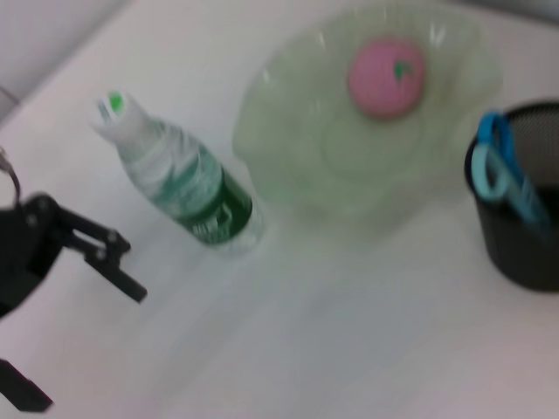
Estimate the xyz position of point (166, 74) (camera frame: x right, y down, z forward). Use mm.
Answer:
(-144, -164, 643)

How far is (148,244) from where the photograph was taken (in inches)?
20.13

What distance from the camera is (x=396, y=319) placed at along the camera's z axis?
378mm

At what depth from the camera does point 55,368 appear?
480 millimetres

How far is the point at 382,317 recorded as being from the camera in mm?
383

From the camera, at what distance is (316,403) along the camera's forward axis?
14.61 inches

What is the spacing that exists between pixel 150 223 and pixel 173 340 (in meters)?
0.13

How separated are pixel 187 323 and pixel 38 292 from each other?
0.621ft

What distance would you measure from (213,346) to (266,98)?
223mm

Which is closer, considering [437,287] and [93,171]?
[437,287]

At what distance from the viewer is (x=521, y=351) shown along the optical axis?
337mm

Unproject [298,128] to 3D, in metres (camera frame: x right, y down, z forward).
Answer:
(0.012, -0.076, 0.493)

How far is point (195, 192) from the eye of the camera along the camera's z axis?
0.39 metres

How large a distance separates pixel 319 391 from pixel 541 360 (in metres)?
0.14

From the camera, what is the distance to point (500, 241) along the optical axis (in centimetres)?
31.4

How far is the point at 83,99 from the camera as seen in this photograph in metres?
0.69

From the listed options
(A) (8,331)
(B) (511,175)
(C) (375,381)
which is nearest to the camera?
(B) (511,175)

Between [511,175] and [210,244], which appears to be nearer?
[511,175]

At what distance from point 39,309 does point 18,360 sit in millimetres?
51

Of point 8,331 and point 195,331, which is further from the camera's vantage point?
point 8,331

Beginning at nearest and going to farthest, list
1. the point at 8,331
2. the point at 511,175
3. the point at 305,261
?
the point at 511,175, the point at 305,261, the point at 8,331

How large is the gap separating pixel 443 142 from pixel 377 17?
0.442 feet

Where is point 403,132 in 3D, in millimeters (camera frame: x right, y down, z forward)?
(101, -67, 455)
